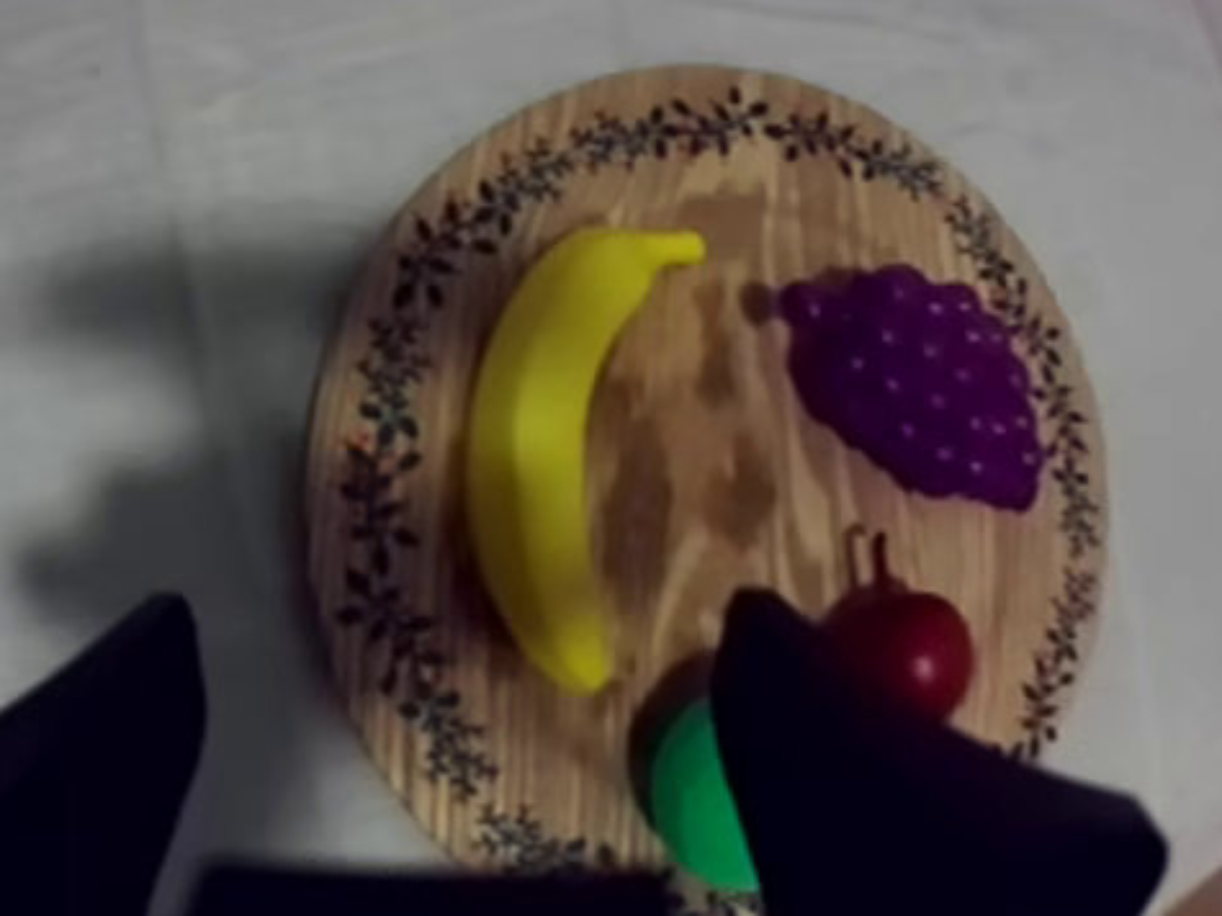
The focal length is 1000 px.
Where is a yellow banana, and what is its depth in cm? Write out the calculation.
Pixel: (546, 448)
Opposite edges: (517, 641), (609, 226)
Apparent span = sqrt((609 - 517)^2 + (641 - 226)^2) = 425 px
Real span: about 12.4 cm
Depth = focal length * real span / apparent span = 1000 * 12.4 / 425 = 29.2 cm
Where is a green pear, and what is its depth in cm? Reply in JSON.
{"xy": [698, 793], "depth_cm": 26.5}
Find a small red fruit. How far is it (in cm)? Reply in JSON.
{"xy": [901, 649], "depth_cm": 28.9}
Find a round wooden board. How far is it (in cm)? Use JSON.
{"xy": [379, 448], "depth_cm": 28.7}
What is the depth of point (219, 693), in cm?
27.8
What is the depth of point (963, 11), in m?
0.368
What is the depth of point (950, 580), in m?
0.337
